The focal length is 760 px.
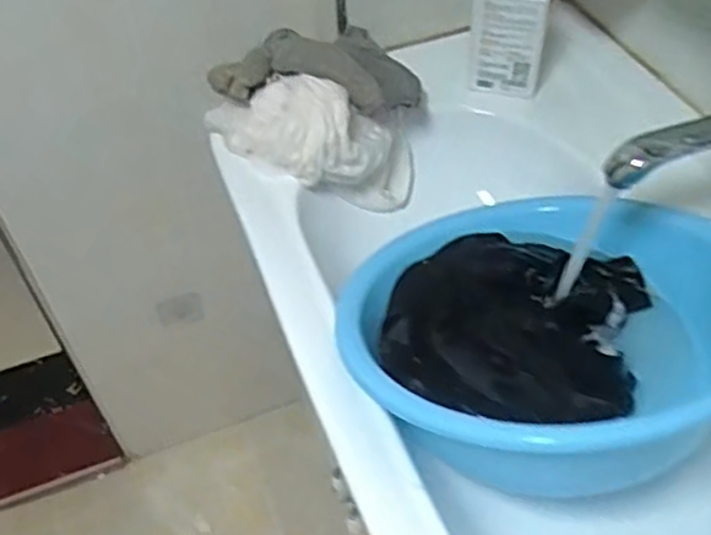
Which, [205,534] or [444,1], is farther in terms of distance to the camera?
[205,534]

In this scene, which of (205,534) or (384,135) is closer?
(384,135)

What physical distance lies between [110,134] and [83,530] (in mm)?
752

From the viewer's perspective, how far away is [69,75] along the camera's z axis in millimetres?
893

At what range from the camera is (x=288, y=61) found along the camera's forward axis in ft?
2.477

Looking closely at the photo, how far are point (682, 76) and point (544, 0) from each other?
0.159 metres

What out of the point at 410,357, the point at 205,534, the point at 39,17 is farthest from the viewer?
the point at 205,534

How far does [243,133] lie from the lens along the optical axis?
2.552ft

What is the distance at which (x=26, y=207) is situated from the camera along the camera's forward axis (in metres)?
0.971

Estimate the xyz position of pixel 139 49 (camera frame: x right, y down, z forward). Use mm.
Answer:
(-259, -260, 910)

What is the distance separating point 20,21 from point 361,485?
61.3 cm

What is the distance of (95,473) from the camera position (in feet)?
4.628

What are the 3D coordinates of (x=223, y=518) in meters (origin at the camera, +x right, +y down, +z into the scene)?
(-0.239, 0.454, 1.380)

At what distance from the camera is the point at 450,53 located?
879mm

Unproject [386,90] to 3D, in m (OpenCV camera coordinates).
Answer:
(0.031, -0.176, 0.757)

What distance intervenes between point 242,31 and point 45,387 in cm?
90.5

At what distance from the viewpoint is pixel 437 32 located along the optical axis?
889mm

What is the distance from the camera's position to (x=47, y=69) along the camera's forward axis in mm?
872

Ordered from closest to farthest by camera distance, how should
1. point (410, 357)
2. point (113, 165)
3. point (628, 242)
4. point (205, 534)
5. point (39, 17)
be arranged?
1. point (410, 357)
2. point (628, 242)
3. point (39, 17)
4. point (113, 165)
5. point (205, 534)

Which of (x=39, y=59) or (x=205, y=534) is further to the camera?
(x=205, y=534)

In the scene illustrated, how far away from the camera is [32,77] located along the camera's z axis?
2.849 ft

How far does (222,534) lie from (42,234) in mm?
654

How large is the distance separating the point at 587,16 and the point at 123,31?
0.543 metres
